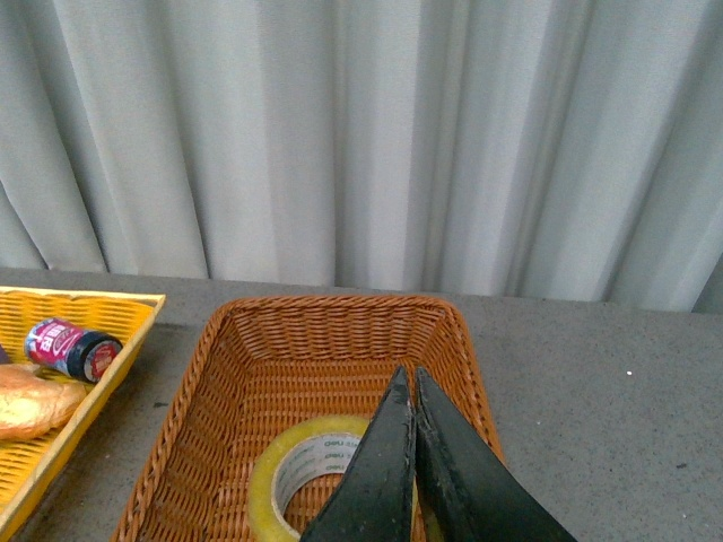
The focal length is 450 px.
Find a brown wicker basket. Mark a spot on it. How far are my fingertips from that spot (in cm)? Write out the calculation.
Where the fingertips would meet: at (397, 377), depth: about 10.0 cm
Brown wicker basket: at (279, 361), depth: about 45.9 cm
Forward = object depth - fingertip depth = 45.9 - 10.0 = 35.9 cm
Right of the fingertips: about -9.2 cm
Down from the fingertips: about 6.5 cm
Straight-line distance = sqrt(forward^2 + right^2 + down^2) = sqrt(35.9^2 + (-9.2)^2 + 6.5^2) = 37.6 cm
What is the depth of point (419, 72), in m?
0.453
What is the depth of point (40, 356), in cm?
42.2
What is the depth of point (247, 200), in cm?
54.5
